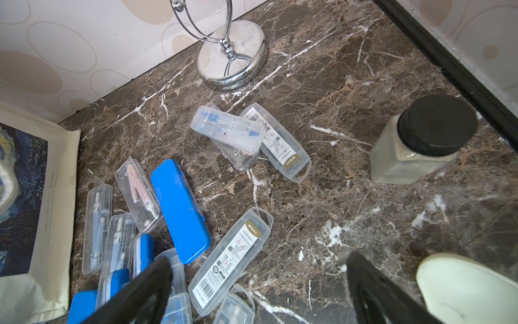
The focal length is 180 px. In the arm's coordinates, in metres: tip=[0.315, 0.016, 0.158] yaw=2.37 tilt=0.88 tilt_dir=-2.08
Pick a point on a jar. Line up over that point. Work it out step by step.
Jar: pixel (420, 140)
Going straight down, the gripper lands at: (294, 249)
Error right in the picture ~ 0.108 m
Error up in the picture ~ 0.074 m
Picture right, in the arm's axes = (cos(yaw), sin(yaw)) = (cos(2.37), sin(2.37)) = (-0.717, 0.697)
Picture up, in the arm's axes = (-sin(yaw), cos(yaw)) = (-0.697, -0.717)
Move = error right * picture right + error up * picture up = 0.108 * (-0.717, 0.697) + 0.074 * (-0.697, -0.717) = (-0.129, 0.022) m
New position = tip + move = (0.315, 0.016) + (-0.129, 0.022) = (0.186, 0.038) m
Distance to move = sqrt((-0.129)**2 + 0.022**2) = 0.131 m
Lined up before the move (within 0.02 m)? 0.131 >= 0.02, so no
